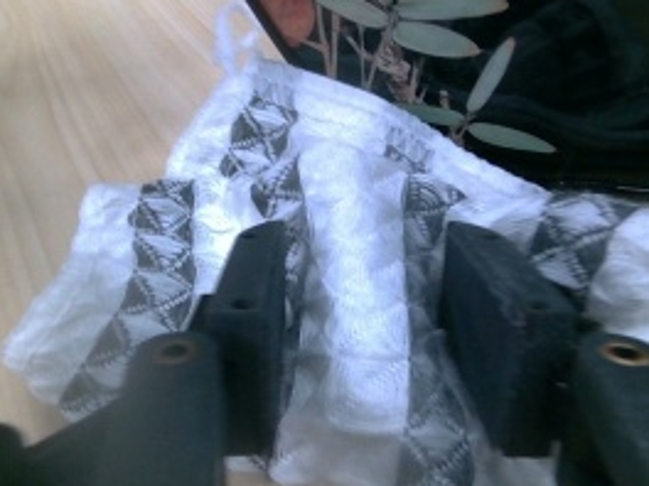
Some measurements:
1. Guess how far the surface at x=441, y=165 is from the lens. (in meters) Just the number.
0.108
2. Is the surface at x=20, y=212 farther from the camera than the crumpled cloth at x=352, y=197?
Yes.
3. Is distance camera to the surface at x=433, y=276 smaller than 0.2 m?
Yes.
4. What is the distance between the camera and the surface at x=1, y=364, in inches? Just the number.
4.9
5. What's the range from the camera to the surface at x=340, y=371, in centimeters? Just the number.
8.3
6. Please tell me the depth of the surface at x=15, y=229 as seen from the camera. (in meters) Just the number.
0.154
